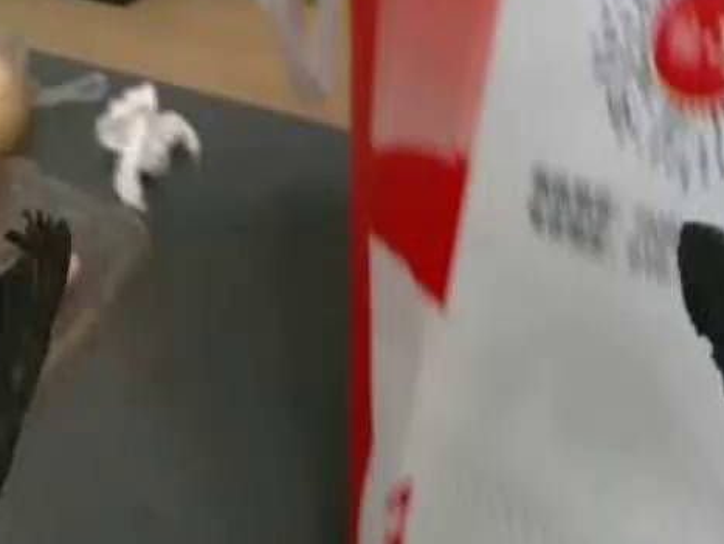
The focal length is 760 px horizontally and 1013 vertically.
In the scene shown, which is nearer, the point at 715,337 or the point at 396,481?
the point at 715,337

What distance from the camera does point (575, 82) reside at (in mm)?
175

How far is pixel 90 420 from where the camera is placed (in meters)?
0.36

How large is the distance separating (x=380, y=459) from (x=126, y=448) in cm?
16.5

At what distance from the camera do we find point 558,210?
0.604 feet

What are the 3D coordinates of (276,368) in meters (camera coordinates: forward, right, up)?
(0.404, -0.046, -0.038)

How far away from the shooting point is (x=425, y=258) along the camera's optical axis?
0.21 metres

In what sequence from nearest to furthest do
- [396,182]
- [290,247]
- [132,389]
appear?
[396,182] → [132,389] → [290,247]

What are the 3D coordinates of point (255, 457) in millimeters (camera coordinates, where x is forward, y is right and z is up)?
(356, -51, -66)

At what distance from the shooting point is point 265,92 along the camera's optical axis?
2.149ft

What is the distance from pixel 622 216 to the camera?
0.18 m

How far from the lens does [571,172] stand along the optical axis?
18.1cm

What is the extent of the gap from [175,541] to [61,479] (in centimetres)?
6.0

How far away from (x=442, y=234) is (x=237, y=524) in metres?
0.17

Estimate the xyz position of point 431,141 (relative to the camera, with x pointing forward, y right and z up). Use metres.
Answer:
(0.197, 0.018, 0.025)

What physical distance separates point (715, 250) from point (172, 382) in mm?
310

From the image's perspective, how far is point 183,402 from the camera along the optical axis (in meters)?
0.38

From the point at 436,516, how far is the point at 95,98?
1.526ft

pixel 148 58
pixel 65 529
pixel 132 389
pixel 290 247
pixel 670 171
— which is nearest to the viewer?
pixel 670 171

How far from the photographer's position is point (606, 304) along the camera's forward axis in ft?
0.60

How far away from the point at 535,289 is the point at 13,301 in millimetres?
127

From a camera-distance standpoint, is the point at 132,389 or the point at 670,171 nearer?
the point at 670,171

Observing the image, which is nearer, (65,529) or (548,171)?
(548,171)
